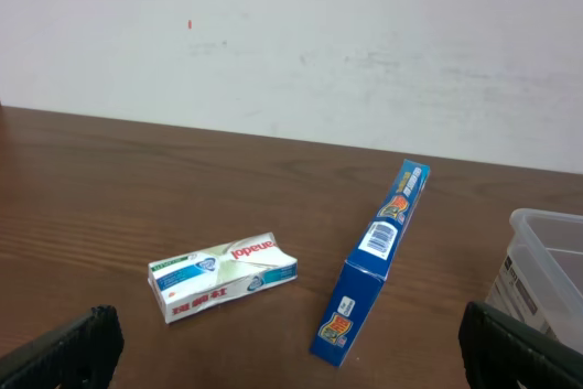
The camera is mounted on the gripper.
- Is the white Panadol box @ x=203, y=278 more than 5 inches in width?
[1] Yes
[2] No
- [2]
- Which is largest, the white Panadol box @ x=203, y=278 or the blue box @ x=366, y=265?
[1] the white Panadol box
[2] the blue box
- [2]
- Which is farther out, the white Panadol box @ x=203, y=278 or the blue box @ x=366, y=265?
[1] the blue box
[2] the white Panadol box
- [2]
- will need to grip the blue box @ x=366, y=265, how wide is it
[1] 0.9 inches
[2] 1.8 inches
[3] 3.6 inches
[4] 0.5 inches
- [1]
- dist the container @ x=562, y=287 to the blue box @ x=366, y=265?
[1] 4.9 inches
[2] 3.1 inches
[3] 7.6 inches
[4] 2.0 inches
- [1]
